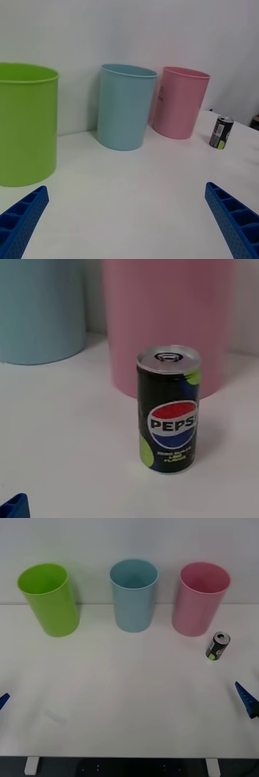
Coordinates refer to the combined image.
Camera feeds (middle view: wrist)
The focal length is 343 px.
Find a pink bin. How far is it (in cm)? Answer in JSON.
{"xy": [170, 280], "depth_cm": 33.3}
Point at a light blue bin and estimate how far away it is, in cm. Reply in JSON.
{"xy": [25, 271], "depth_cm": 43.0}
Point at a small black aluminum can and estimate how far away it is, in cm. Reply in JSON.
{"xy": [169, 410], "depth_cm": 26.8}
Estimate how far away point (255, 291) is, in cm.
47.0
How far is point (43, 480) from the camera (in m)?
0.299
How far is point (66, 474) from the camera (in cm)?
30.5
